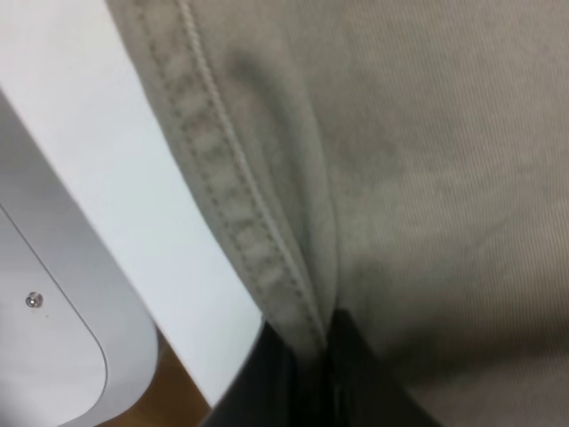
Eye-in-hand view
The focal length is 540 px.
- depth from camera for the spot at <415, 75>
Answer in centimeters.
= 10.2
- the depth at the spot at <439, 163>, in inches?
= 4.2
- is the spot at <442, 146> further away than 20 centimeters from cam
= no
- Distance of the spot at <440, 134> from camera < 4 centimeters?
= no
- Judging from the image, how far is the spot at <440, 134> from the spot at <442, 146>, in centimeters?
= 0.2
